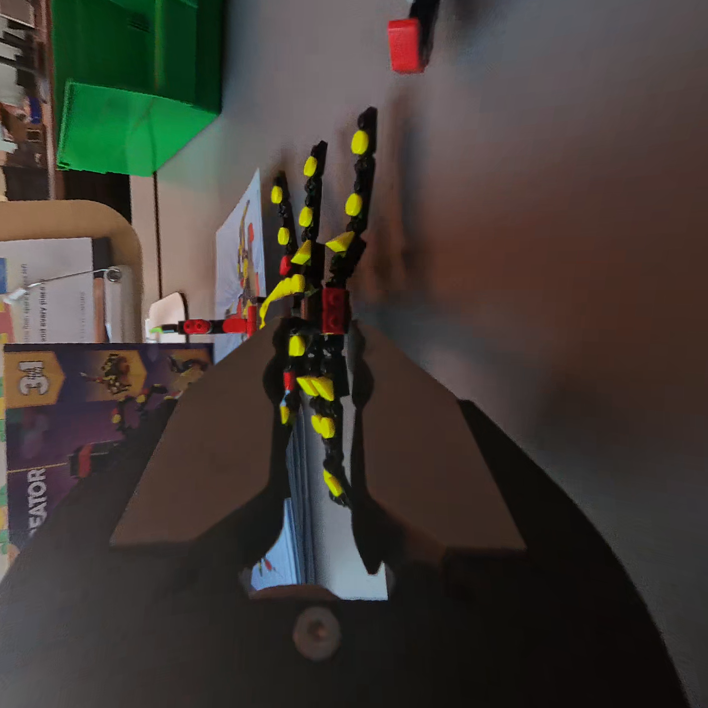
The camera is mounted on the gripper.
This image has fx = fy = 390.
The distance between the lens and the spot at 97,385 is 244 mm.
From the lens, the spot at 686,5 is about 95 mm away.
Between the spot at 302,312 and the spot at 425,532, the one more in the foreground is the spot at 425,532.
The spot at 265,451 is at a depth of 79 mm.
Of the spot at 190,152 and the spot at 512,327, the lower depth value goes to the spot at 512,327.
